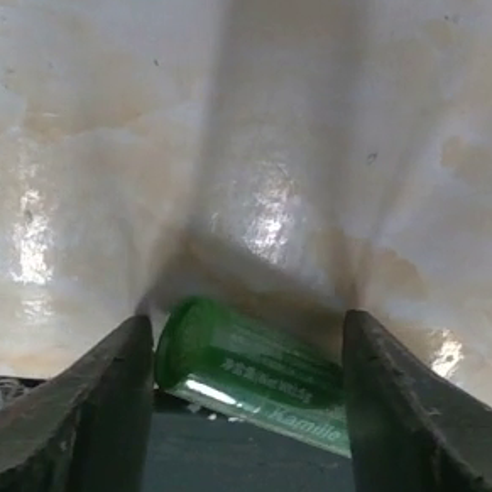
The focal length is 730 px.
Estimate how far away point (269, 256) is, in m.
0.139
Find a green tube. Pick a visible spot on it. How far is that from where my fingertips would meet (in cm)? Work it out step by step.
Where the fingertips would meet: pixel (248, 320), depth: about 14.9 cm
Green tube: pixel (234, 366), depth: about 13.7 cm
Ahead = object depth - fingertip depth = 13.7 - 14.9 = -1.2 cm
Right of the fingertips: about -0.2 cm
Down from the fingertips: about 0.7 cm
Total distance = sqrt(ahead^2 + right^2 + down^2) = sqrt((-1.2)^2 + (-0.2)^2 + 0.7^2) = 1.4 cm
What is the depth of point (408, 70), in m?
0.114
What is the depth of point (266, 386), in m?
0.139
